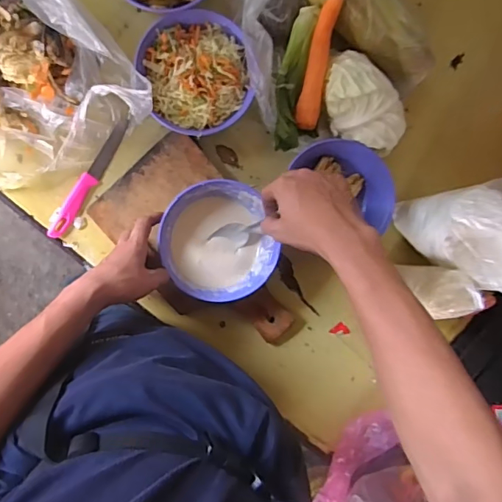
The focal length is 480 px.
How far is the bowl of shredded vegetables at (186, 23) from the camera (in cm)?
58.7
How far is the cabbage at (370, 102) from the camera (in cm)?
58.6
